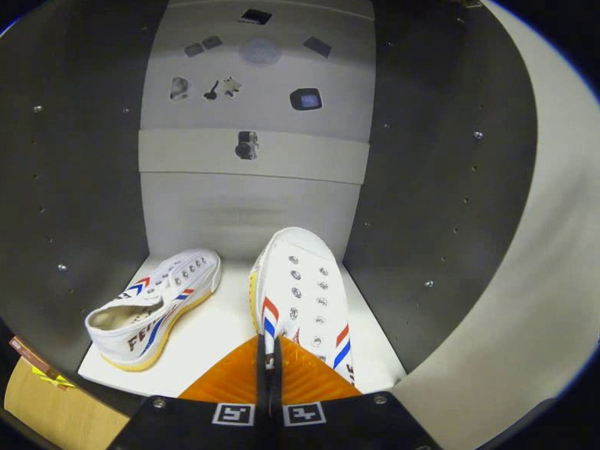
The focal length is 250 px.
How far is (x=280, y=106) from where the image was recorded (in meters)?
0.34

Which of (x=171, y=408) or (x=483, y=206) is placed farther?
(x=483, y=206)

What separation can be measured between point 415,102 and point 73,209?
405 millimetres

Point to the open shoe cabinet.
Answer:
[42,178]

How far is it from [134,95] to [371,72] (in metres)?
0.38

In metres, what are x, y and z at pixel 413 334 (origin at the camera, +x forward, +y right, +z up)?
(0.232, 0.129, -0.135)

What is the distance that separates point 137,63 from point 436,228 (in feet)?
1.53

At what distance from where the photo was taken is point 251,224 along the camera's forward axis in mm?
408

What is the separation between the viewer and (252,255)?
431mm

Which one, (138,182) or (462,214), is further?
(138,182)

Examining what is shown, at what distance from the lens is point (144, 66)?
0.26 m

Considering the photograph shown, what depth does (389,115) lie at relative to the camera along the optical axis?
31.0 centimetres

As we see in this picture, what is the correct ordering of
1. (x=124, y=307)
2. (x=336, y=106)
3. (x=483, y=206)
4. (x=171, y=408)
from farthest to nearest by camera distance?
(x=336, y=106) → (x=124, y=307) → (x=483, y=206) → (x=171, y=408)

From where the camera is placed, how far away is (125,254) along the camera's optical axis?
0.30m

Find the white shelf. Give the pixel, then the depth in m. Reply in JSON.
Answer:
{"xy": [218, 331], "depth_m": 0.249}

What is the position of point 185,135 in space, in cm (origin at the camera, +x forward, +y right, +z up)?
(33.1, -17.0, 15.9)

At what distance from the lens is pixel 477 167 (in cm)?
16.7

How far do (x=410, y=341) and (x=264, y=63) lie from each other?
47.1cm

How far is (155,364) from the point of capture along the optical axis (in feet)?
0.59
